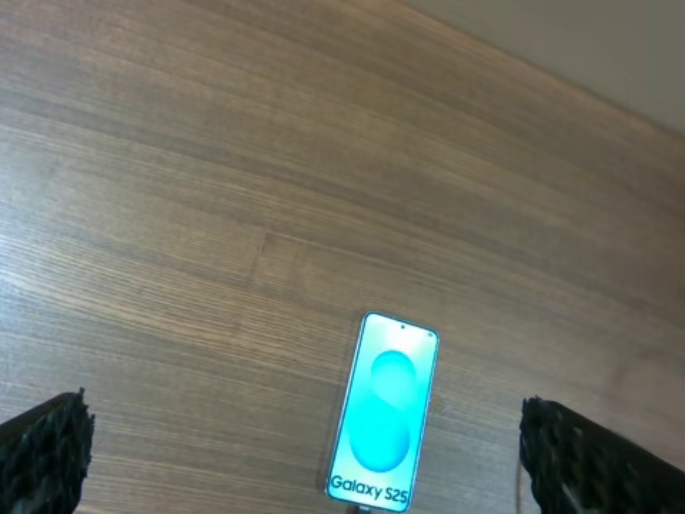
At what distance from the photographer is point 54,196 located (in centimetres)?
33.1

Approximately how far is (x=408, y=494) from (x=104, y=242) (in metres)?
0.305

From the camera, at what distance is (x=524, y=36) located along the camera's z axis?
505 millimetres

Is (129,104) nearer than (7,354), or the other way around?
(7,354)

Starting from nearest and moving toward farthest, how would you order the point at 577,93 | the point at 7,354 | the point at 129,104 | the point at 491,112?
the point at 7,354 → the point at 129,104 → the point at 491,112 → the point at 577,93

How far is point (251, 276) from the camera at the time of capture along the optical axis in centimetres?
36.9

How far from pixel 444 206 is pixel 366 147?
93 millimetres

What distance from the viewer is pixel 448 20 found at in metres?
0.501

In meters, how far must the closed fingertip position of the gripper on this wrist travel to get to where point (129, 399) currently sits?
0.274

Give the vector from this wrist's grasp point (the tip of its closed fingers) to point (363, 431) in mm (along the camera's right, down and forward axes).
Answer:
(22, 103, 269)

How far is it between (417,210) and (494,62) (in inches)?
8.26

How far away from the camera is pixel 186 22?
399mm

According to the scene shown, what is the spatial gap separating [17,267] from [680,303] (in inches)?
25.14

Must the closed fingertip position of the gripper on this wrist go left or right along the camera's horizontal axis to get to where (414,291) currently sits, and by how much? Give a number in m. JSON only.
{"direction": "right", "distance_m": 0.070}

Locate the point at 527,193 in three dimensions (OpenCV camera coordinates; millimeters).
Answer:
(189, -65, 486)

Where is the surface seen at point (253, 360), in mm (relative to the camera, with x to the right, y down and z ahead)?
(-69, 80, 354)

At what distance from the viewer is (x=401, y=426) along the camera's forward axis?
37.5 cm

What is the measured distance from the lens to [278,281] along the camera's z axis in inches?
14.76

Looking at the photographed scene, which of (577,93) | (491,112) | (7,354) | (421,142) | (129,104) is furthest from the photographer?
(577,93)

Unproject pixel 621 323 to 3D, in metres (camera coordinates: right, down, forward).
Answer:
(0.287, 0.068, 0.490)

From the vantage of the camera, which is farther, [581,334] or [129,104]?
[581,334]

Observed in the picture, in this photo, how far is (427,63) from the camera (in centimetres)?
48.1

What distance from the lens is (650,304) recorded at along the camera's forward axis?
509mm

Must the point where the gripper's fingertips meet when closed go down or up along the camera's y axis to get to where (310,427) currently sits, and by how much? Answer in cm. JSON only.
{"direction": "down", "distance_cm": 9.8}

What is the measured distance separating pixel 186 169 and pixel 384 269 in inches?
7.39

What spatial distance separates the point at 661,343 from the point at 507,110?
294mm
